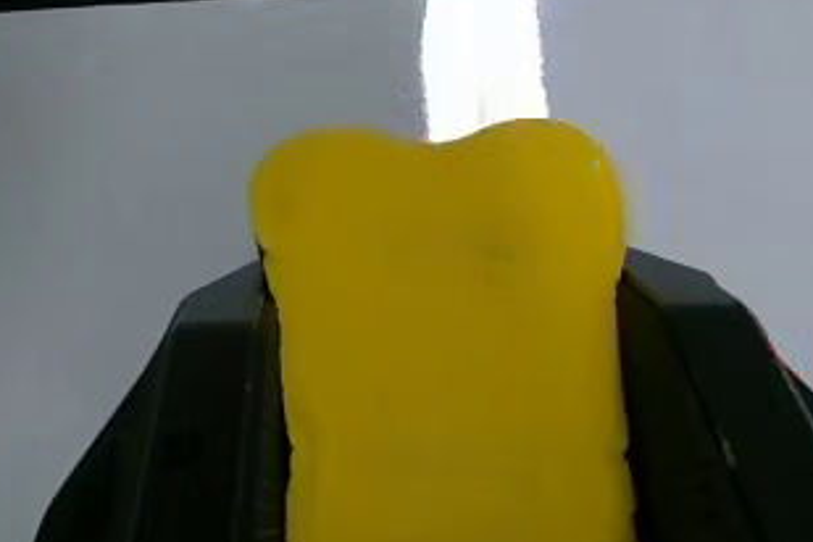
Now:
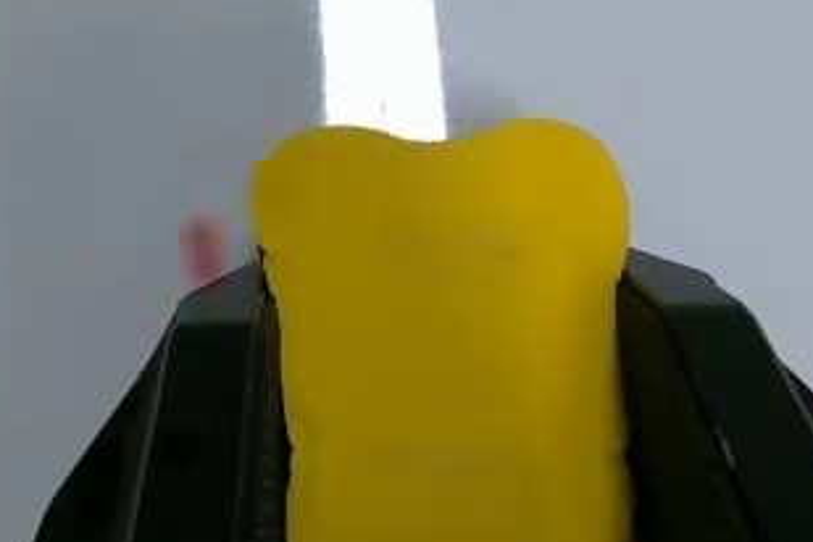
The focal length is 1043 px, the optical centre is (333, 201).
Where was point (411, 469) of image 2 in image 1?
moved
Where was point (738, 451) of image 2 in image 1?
on the gripper
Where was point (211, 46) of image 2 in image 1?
hidden
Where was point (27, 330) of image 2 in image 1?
hidden
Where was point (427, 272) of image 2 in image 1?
moved
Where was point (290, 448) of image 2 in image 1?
on the gripper
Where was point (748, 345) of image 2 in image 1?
on the gripper
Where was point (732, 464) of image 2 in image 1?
on the gripper
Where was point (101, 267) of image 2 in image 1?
hidden
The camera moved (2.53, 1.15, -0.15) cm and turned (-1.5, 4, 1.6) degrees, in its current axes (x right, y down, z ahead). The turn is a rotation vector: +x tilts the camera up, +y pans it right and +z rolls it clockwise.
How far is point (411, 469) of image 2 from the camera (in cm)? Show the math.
In image 1: it moved, so can't triangulate
Depth ≈ 7.9 cm
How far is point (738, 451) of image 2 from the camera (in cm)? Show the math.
In image 1: it moves with the camera, so can't triangulate
Depth ≈ 6.7 cm
